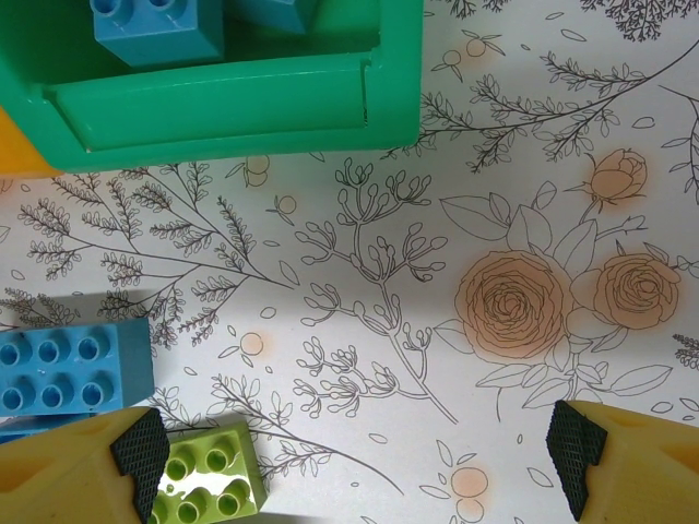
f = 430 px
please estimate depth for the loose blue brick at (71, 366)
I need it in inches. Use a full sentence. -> The image puts the loose blue brick at (71, 366) at a depth of 6 inches.
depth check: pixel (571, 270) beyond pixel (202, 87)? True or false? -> true
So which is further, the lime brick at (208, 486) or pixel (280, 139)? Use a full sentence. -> Given the lime brick at (208, 486) and pixel (280, 139), the farther one from the lens is the lime brick at (208, 486).
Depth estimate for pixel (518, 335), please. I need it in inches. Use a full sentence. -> The depth of pixel (518, 335) is 6 inches.
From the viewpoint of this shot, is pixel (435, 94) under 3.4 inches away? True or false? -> false
